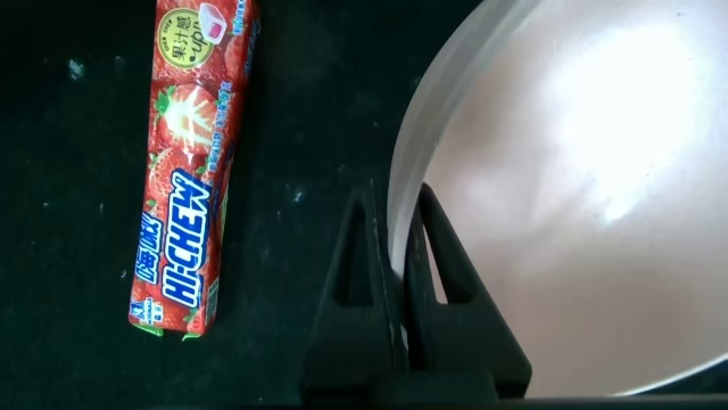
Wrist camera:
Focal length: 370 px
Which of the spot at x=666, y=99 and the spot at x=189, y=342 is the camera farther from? the spot at x=189, y=342
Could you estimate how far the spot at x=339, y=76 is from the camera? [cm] 14.0cm
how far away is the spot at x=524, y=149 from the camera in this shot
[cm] 13.5cm
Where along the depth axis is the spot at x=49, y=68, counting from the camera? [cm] 12.7cm
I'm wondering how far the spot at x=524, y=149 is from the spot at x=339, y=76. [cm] 7.5cm
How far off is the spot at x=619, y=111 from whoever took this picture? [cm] 13.2cm
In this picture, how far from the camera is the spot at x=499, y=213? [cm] 14.0cm
